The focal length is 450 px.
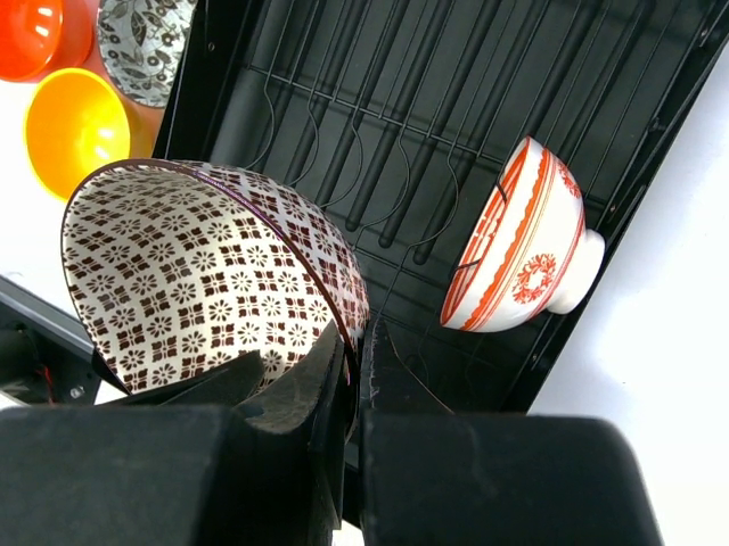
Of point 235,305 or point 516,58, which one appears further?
point 516,58

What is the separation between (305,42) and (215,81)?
0.073 meters

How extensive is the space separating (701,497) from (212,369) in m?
0.372

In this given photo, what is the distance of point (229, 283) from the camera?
186 millimetres

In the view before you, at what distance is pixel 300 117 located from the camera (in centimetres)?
34.6

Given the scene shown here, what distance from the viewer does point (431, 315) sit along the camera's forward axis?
13.54 inches

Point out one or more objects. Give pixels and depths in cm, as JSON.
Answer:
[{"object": "rack", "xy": [431, 135], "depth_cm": 29.5}]

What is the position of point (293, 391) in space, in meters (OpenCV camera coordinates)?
(-0.015, 0.022, 0.083)

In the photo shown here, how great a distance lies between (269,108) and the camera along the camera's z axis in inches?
13.74

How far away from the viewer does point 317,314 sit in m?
0.179

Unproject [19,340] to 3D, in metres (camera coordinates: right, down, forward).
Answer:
(-0.363, 0.072, 0.455)

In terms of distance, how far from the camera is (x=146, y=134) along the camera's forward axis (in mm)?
372

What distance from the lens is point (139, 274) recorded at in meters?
0.171

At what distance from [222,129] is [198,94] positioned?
4.7 centimetres

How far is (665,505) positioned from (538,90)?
32.6cm

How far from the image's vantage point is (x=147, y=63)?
380mm

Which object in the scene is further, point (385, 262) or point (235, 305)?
point (385, 262)

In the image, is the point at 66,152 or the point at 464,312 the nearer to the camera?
the point at 464,312
